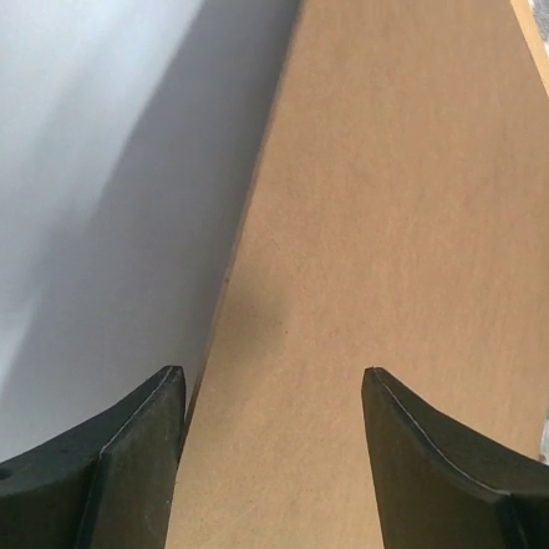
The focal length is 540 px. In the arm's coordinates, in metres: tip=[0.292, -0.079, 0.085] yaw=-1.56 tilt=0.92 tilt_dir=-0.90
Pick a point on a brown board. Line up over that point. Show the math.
Brown board: at (381, 108)
Where the gripper would land: (132, 304)
Error right in the image ~ 0.103 m
Error up in the image ~ 0.068 m
Image right, in the arm's axes = (cos(yaw), sin(yaw)) = (cos(-1.56), sin(-1.56)) = (0.011, -1.000)
Image up, in the arm's axes = (-sin(yaw), cos(yaw)) = (1.000, 0.011)
Move = error right * image right + error up * image up = 0.103 * (0.011, -1.000) + 0.068 * (1.000, 0.011) = (0.069, -0.102) m
New position = tip + move = (0.292, -0.079) + (0.069, -0.102) = (0.361, -0.181) m
Length of the move = sqrt(0.069**2 + (-0.102)**2) = 0.123 m
Already lined up (within 0.02 m)? 0.123 >= 0.02, so no
